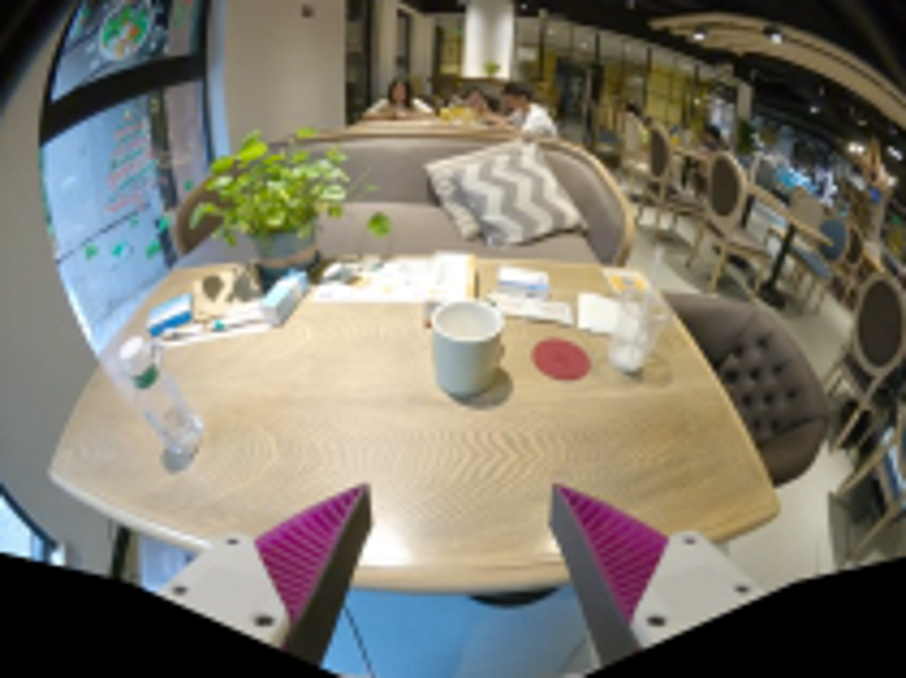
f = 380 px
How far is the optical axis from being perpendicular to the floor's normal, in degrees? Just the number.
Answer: 41
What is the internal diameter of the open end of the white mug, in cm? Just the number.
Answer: 8
